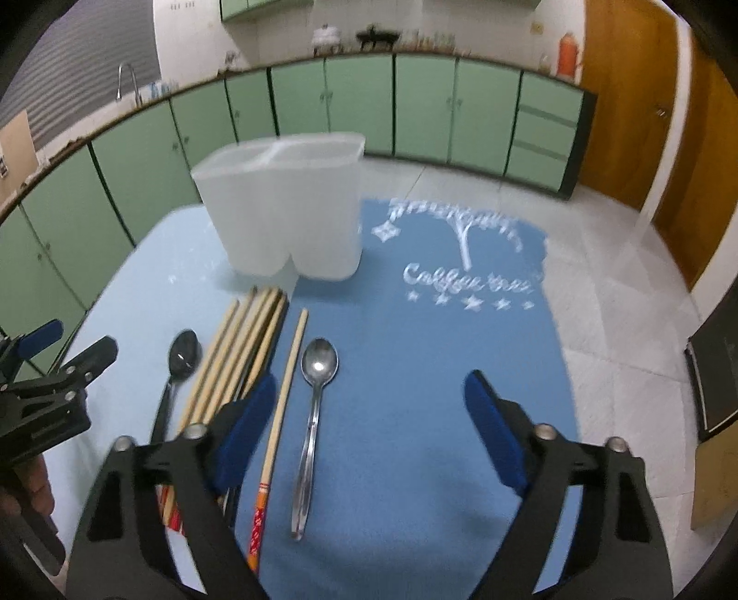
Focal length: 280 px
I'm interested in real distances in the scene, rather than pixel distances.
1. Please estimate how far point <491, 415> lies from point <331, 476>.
approx. 12.7 centimetres
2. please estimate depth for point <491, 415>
approx. 8.2 centimetres
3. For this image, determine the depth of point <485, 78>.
approx. 109.8 centimetres
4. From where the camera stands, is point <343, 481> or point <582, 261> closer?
point <343, 481>
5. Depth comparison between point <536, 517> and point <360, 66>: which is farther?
point <360, 66>
